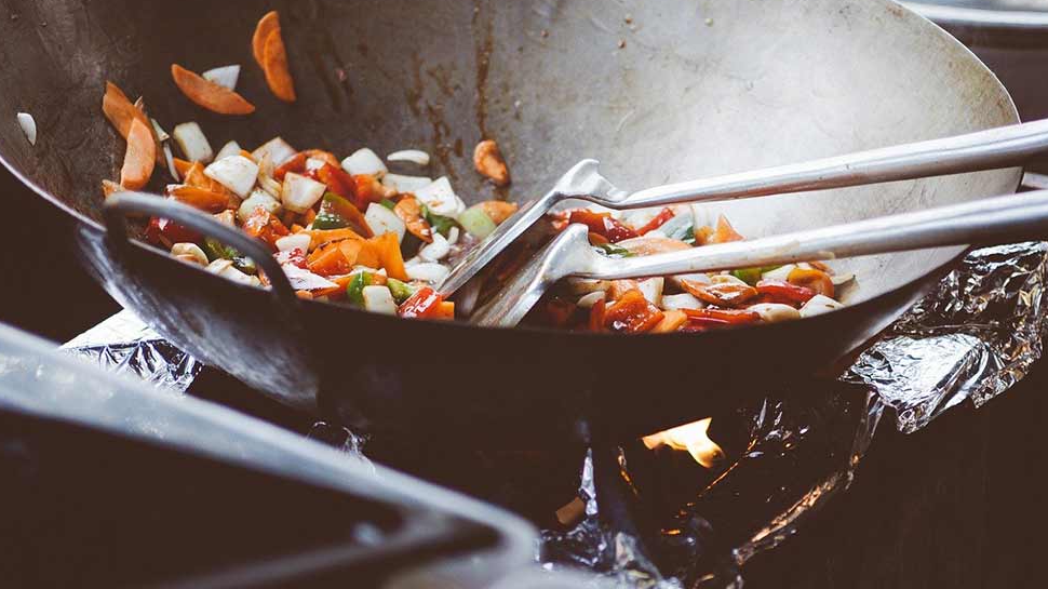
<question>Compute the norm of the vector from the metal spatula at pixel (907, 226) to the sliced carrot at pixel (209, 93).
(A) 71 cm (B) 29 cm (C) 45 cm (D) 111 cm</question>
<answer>C</answer>
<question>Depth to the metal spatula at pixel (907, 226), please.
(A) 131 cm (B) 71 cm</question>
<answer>B</answer>
